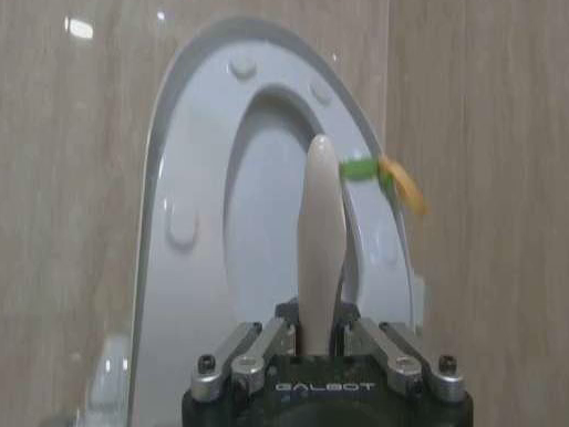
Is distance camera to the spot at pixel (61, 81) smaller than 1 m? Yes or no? yes
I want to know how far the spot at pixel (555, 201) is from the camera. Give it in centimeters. 65.4 cm
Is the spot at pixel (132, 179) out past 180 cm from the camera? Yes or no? no
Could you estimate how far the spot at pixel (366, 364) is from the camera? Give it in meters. 0.135 m
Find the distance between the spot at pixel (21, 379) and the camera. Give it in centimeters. 62.7 cm
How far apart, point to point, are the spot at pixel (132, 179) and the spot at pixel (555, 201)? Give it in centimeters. 81.5 cm
